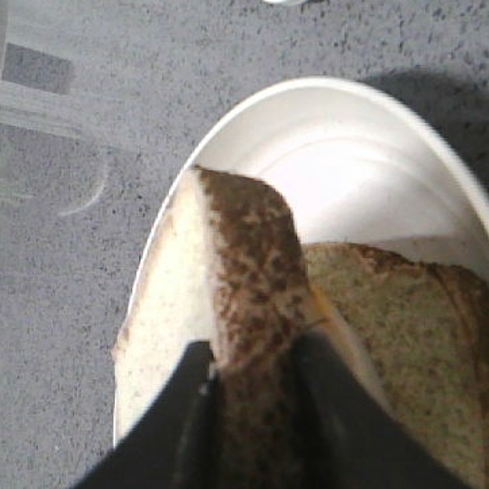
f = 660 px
Give me the range from the camera to the bread at 435,334. Use a full sentence.
=> The camera sees the bread at 435,334 at a depth of 132mm.
Find the gripper displacement, left-right and up-down in the camera view, that aligns it with the bread at 435,334. Use a full sentence.
=> For the TCP to aim directly at the bread at 435,334, the required in-plane correction is 34mm to the right and 0mm up.
